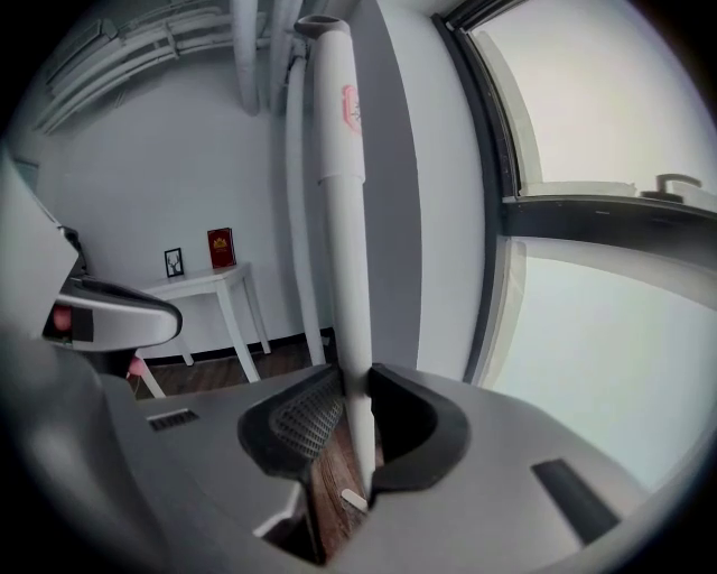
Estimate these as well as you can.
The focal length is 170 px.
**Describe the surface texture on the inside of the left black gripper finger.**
It has a mesh-like grid of small raised or recessed cells.

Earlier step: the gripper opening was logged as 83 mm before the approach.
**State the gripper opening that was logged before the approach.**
83 mm

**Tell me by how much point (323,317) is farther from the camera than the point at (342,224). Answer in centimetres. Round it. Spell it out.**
One hundred twenty-eight centimetres

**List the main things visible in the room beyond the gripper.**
White tube-like object, white table, small framed picture, dark red upright item, pipes, window

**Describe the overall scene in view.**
A gripper with black, textured fingers is in a room with pale walls, a dark wood-look floor and pipes near the ceiling. A long white tube-like object stands upright at the gripper's jaws. A white table with two small upright items is in the background, and a dark-framed window is on the right.

